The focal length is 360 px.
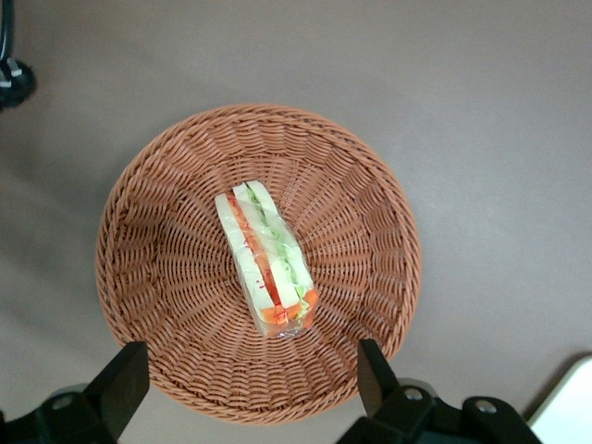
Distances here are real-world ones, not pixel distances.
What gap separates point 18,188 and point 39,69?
120mm

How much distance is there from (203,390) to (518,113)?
0.414 metres

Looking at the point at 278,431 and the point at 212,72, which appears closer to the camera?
the point at 212,72

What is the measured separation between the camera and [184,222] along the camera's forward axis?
0.357 m

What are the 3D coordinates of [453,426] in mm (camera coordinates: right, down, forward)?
(43, 55, 98)

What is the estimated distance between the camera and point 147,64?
1.148 feet

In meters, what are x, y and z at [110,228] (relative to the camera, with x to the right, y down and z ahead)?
(-0.165, 0.002, 0.313)

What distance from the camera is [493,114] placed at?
0.357 metres

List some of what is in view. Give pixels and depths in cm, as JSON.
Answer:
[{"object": "basket", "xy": [167, 268], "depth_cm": 36.3}, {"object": "sandwich", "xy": [266, 262], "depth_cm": 26.7}]

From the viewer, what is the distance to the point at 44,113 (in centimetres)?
35.5

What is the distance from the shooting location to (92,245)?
14.63 inches

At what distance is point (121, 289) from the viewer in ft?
1.094

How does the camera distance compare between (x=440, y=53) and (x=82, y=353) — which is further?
(x=82, y=353)

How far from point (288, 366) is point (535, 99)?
0.368 m

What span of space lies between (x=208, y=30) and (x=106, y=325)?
0.321m

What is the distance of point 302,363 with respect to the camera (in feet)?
1.215

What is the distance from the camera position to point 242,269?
0.271 meters

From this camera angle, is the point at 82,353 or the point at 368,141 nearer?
the point at 368,141
